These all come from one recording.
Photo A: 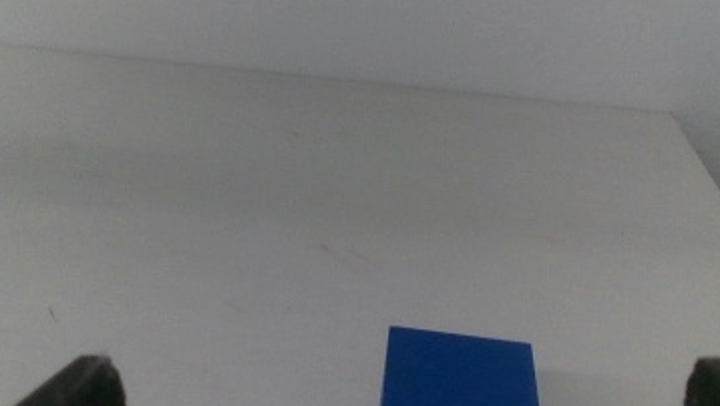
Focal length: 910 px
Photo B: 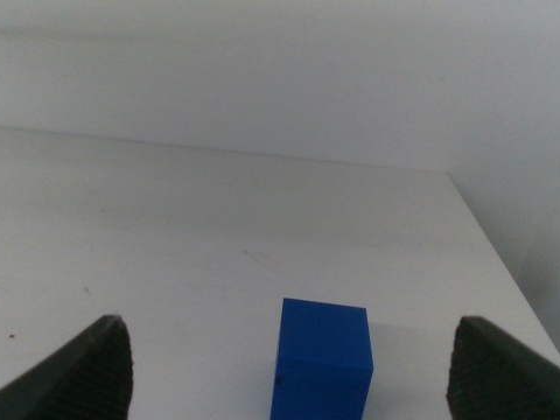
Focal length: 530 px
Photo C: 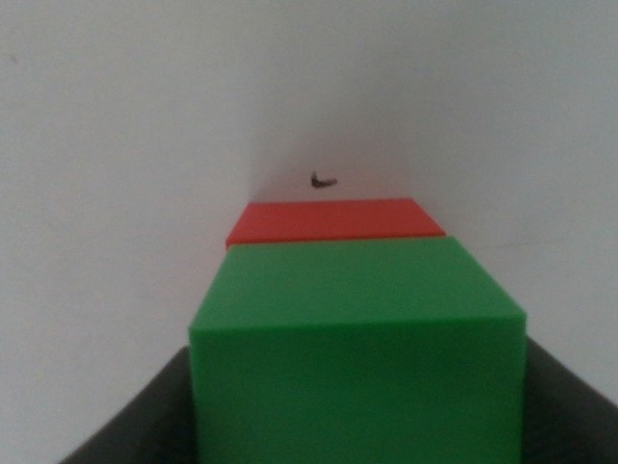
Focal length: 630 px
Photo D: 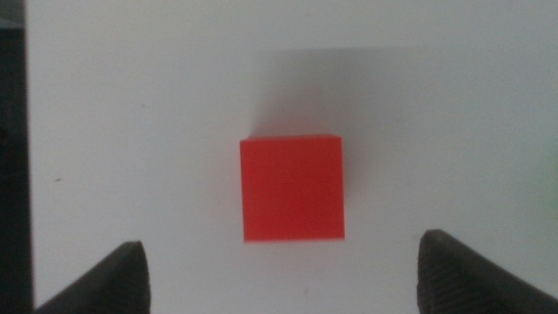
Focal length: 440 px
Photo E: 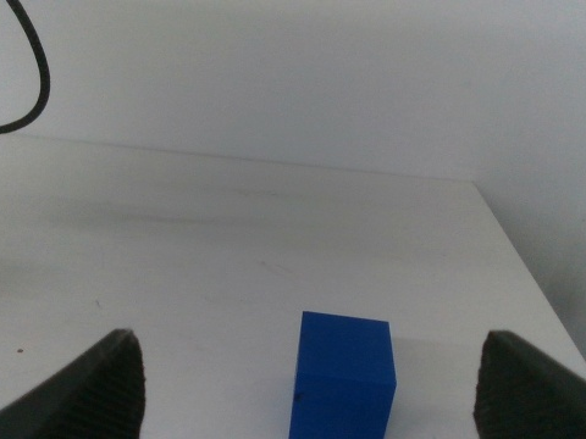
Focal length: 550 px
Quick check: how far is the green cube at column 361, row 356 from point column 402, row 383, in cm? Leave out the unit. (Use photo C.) 0.7
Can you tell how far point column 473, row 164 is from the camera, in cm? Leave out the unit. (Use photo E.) 65.0
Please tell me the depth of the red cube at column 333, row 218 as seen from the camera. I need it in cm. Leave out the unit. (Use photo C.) 15.7
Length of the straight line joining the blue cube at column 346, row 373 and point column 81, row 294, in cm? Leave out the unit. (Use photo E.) 21.2
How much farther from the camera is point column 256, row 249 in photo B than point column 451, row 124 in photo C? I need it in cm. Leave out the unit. 27.8
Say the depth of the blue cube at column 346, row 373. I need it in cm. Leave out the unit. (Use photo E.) 26.5
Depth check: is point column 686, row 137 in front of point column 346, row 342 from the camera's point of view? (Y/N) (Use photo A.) N
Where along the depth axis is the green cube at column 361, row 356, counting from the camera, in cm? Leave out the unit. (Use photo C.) 9.0
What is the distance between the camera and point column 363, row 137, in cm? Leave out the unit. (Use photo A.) 56.7
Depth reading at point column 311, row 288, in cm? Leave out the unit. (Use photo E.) 42.0
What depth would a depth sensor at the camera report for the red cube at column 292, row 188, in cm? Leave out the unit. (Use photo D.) 20.8
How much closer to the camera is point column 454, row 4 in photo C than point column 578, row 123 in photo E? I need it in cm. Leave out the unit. 45.8
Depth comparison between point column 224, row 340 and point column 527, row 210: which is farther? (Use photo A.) point column 527, row 210
